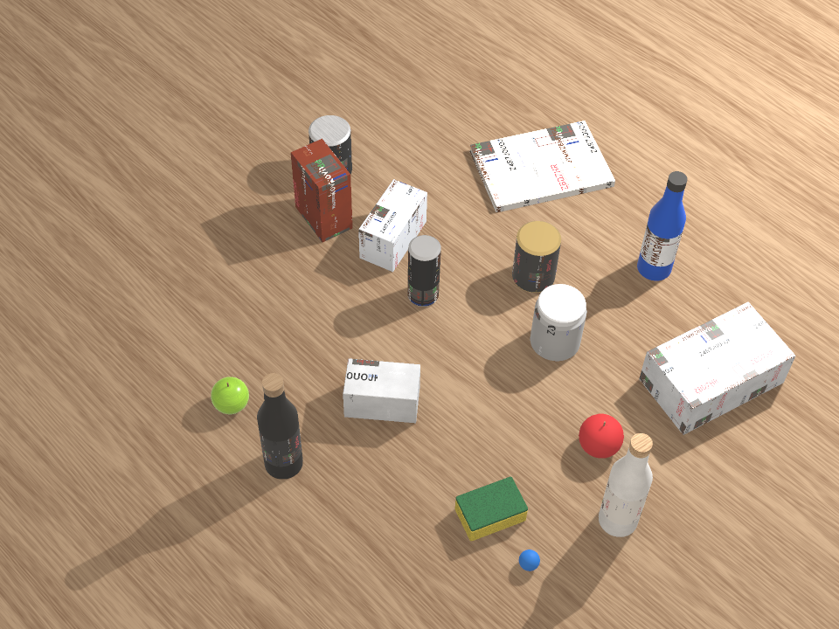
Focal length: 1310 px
Q: Tell me the distance from the camera to the point at x=556, y=330.
A: 6.8 feet
Q: Say which is more distant from the camera: the point at x=509, y=196 or the bottle at x=279, y=431.
A: the point at x=509, y=196
Q: From the camera, how far is the can at x=536, y=256?
A: 7.1 feet
Q: how far is the bottle at x=279, y=431 from the can at x=536, y=256 in real life
A: 1.8 feet
